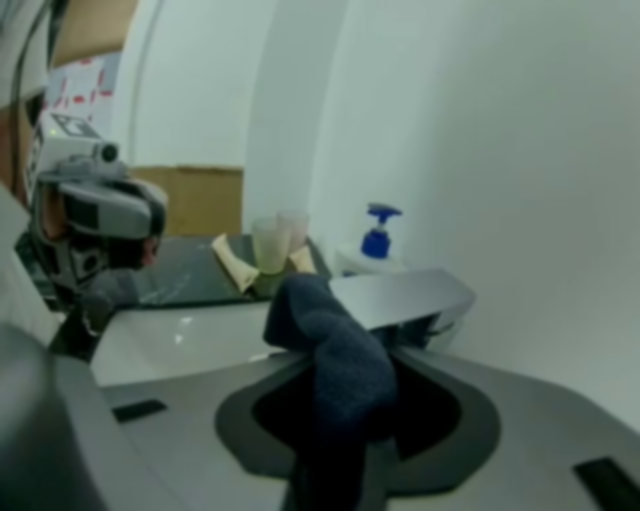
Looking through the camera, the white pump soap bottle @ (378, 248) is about 20 cm away.
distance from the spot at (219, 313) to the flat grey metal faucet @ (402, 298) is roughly 32 cm
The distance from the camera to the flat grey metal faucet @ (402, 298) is 11 cm.
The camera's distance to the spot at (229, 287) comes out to 37 cm.
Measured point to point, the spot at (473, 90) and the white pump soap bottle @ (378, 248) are 19 cm apart.
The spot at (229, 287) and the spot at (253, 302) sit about 6 cm from each other.
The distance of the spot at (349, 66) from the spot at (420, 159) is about 37 cm.
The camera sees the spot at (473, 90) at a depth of 12 cm.
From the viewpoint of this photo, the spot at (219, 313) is 33 cm away.
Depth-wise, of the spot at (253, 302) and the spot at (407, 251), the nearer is the spot at (407, 251).
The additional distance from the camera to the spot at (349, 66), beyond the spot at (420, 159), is 15 cm.
